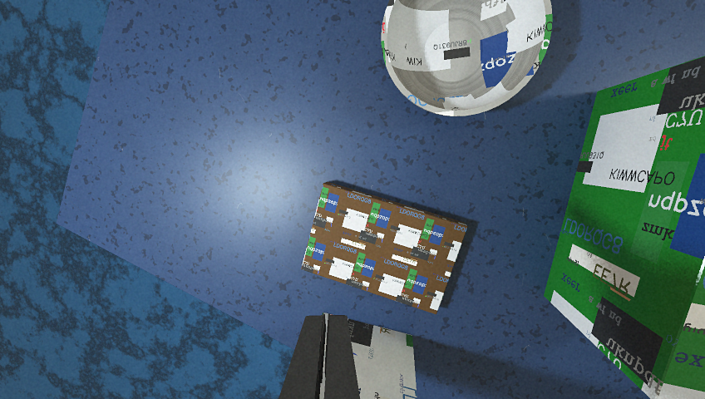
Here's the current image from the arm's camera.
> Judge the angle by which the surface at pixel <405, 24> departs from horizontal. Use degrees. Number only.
49
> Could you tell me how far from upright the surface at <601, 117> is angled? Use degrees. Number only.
0
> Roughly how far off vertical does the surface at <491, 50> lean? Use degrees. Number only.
55
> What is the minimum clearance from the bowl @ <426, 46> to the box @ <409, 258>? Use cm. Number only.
9.7
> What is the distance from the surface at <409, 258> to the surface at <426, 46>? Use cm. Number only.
21.8
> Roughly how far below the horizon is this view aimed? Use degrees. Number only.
78
